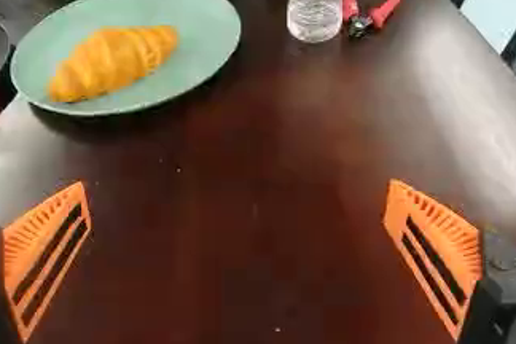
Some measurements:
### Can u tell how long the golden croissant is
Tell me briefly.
I make the golden croissant about 130 millimetres.

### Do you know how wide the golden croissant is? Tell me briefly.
It measures about 59 millimetres.

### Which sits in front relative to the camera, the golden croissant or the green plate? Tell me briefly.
The golden croissant is nearer.

